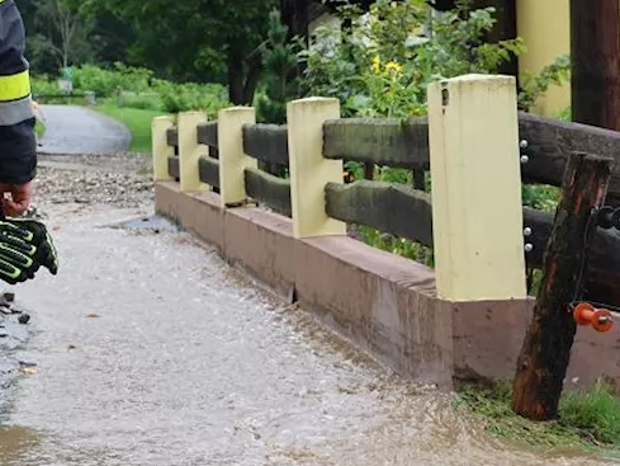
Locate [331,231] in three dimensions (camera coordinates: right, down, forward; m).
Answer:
(0.12, -0.01, 8.61)

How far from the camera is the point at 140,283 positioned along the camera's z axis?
1040cm

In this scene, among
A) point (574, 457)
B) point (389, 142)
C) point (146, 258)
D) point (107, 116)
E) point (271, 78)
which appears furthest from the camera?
point (107, 116)

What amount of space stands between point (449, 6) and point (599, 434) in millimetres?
13648

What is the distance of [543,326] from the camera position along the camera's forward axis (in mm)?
5344

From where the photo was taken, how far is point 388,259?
23.9 feet

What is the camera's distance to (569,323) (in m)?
5.33

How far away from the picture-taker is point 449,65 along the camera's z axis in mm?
10701

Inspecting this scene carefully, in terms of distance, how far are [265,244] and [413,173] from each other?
6.41ft

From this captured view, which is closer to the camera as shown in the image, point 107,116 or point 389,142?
point 389,142

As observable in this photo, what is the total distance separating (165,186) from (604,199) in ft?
37.8

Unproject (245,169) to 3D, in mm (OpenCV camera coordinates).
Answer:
(-492, -483, 11656)

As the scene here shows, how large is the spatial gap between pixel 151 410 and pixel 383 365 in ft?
3.85

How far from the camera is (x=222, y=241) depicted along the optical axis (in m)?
11.8

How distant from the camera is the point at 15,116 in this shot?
3.96 m

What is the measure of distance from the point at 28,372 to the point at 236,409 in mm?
1371

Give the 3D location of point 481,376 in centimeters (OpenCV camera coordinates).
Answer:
(63, 53, 575)

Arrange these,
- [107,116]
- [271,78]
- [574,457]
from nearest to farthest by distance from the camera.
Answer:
[574,457] < [271,78] < [107,116]

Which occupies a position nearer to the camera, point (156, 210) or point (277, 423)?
point (277, 423)

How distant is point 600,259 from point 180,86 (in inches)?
2176

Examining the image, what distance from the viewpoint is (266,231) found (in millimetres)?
9593

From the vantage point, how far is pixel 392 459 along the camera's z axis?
4.95m

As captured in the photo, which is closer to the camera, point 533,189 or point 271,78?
point 533,189
